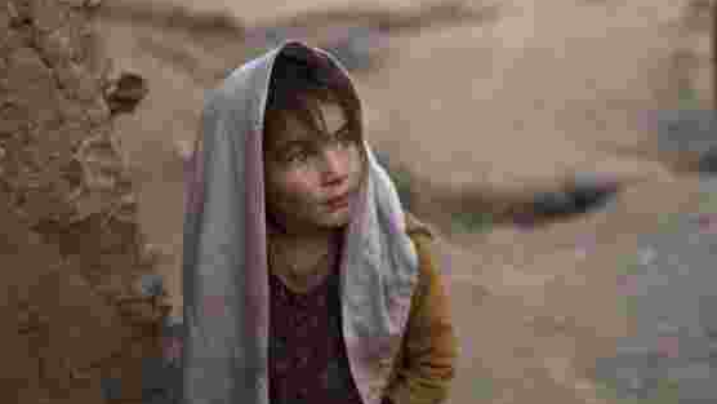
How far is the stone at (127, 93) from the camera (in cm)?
284.0
